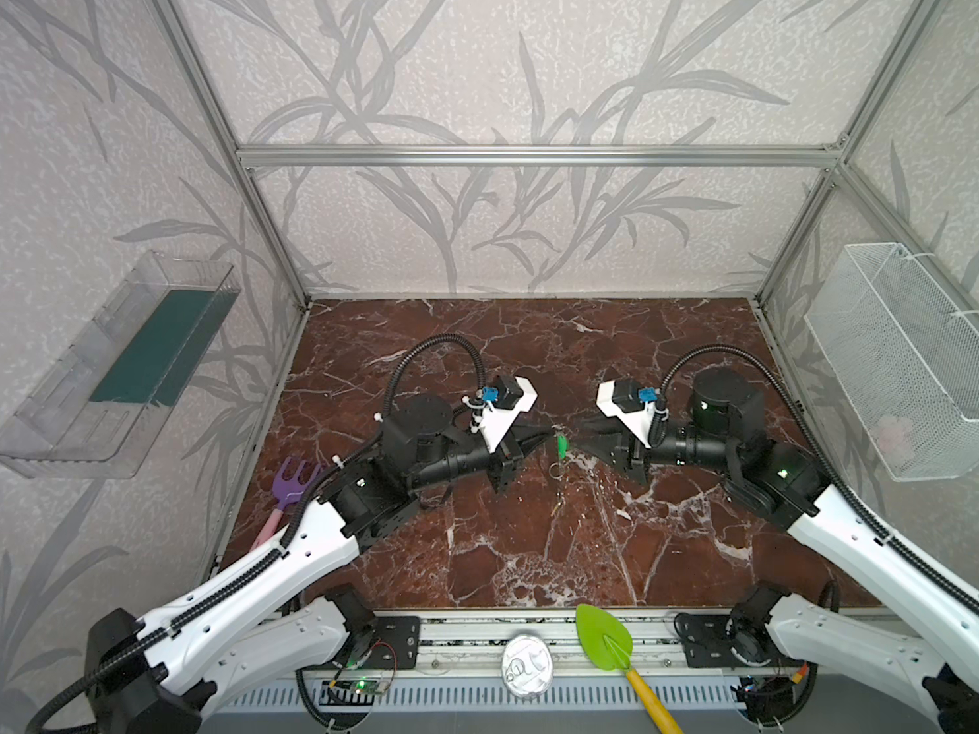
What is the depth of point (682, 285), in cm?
127.3
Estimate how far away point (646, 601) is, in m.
0.80
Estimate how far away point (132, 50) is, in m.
0.73
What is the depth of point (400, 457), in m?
0.51
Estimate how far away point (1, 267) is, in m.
0.54
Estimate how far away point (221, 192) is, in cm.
95.1
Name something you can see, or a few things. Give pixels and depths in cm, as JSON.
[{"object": "pink object in basket", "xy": [895, 432], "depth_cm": 75.1}, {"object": "round silver tin lid", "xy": [527, 662], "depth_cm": 69.3}, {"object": "white wire mesh basket", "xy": [947, 404], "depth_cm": 61.8}, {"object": "aluminium base rail", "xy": [410, 649], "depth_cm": 74.4}, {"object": "purple toy rake", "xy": [285, 492], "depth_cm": 90.0}, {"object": "green toy shovel yellow handle", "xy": [603, 636], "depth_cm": 74.4}]
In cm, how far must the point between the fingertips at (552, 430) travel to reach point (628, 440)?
10.8
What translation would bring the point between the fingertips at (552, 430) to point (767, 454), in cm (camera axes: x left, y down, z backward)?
-22.6, 0.3, 11.9
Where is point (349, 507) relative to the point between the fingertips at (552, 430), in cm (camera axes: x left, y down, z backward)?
22.3, 5.2, 14.6
